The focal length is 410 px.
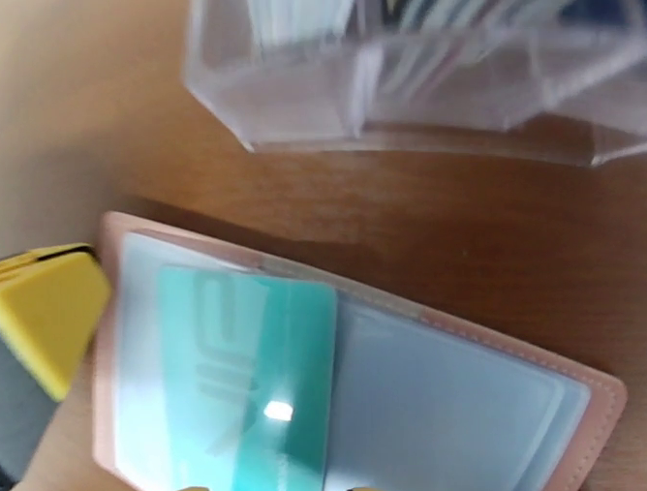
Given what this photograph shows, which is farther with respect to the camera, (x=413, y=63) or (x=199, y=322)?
(x=199, y=322)

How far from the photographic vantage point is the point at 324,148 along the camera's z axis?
10.3 cm

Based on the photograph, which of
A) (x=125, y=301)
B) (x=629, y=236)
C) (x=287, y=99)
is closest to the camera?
(x=629, y=236)

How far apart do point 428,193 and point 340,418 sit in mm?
64

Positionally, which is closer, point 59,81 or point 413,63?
point 413,63

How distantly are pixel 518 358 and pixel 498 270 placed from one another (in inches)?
0.87

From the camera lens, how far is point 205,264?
0.384 feet

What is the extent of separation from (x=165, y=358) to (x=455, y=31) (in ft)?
0.428

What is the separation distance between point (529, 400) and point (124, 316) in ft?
0.428

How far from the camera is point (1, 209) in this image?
0.552ft

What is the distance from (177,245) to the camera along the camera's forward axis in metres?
0.120

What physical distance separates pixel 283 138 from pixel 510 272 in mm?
67

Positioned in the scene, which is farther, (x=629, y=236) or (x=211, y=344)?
(x=211, y=344)

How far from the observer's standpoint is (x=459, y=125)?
0.091m

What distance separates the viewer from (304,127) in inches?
4.11

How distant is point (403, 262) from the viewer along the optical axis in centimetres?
9.8

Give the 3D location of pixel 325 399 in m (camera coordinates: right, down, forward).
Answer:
(0.001, 0.041, 0.104)

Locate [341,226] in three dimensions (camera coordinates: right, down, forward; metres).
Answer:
(0.004, -0.005, 0.103)

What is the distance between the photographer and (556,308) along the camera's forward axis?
0.277ft

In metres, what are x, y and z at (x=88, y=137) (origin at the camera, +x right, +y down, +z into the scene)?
(-0.090, -0.045, 0.136)

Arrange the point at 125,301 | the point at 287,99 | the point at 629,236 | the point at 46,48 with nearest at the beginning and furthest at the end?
the point at 629,236, the point at 287,99, the point at 125,301, the point at 46,48

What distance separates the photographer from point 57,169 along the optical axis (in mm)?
145

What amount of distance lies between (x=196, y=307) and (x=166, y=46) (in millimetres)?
90
